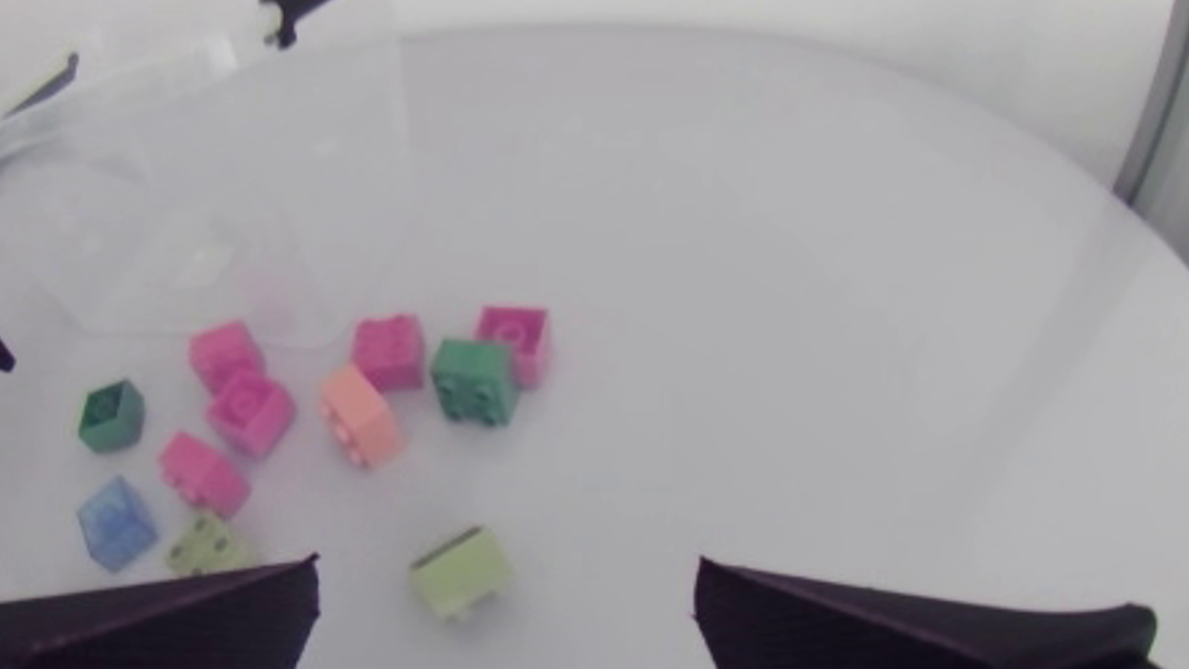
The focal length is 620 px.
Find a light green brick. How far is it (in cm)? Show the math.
Position in the image: (463, 572)
Endpoints: (422, 600), (499, 549)
Size in the image = √((499 − 422)² + (600 − 549)²) = 92 px
Real size ≈ 3.1 cm
Distance = focal length × real size ÷ size in the image = 620 × 3.1 ÷ 92 = 20.9 cm
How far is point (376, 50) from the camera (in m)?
0.280
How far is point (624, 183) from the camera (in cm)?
37.5
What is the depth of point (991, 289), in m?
0.289
